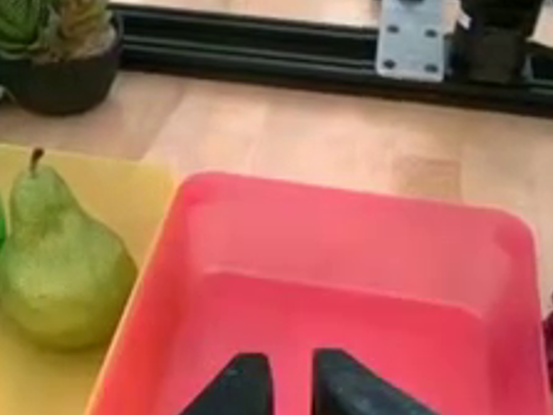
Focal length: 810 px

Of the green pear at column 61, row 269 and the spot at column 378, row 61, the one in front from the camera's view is the green pear at column 61, row 269.
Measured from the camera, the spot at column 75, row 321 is 0.40 m away.
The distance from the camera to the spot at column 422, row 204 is 0.43 m.
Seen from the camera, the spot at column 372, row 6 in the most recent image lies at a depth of 0.71 m.
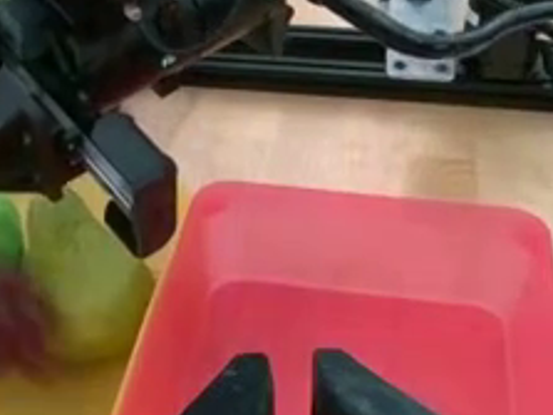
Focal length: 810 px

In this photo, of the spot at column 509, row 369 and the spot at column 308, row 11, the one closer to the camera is the spot at column 509, row 369.
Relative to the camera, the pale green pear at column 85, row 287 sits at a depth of 0.40 m.
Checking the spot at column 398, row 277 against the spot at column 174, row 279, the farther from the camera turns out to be the spot at column 398, row 277.
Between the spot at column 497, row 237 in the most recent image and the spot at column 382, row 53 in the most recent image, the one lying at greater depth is the spot at column 382, row 53 in the most recent image.
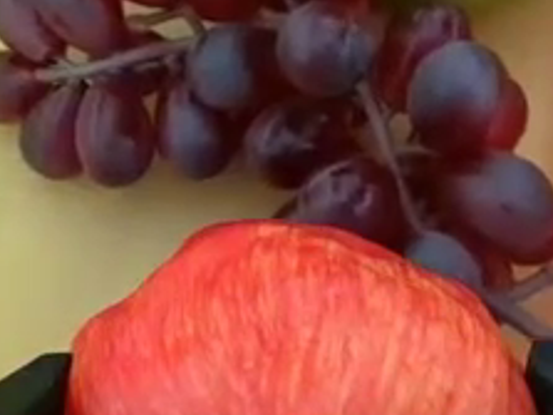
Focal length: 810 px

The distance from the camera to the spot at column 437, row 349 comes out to 0.09 m.
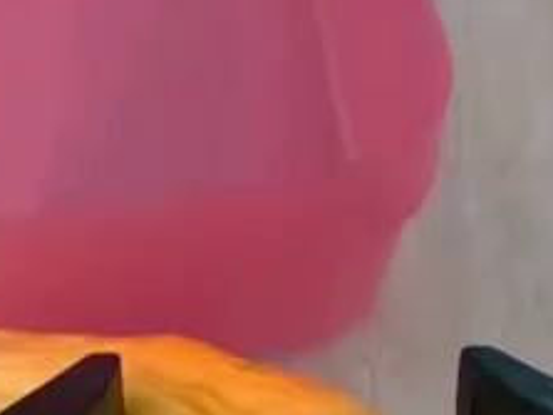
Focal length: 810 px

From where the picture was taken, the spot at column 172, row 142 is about 0.20 m away.
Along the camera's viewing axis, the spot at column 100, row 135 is 0.20 m out.
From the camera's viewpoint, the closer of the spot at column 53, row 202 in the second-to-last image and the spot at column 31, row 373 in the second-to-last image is the spot at column 31, row 373 in the second-to-last image.
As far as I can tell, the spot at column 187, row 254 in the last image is 0.12 m from the camera.
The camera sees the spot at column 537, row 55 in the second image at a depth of 0.61 m.
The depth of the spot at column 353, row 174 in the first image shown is 0.55 m.
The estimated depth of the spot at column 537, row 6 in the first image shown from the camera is 0.58 m.
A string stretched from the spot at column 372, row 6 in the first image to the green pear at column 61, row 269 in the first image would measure 0.42 m.
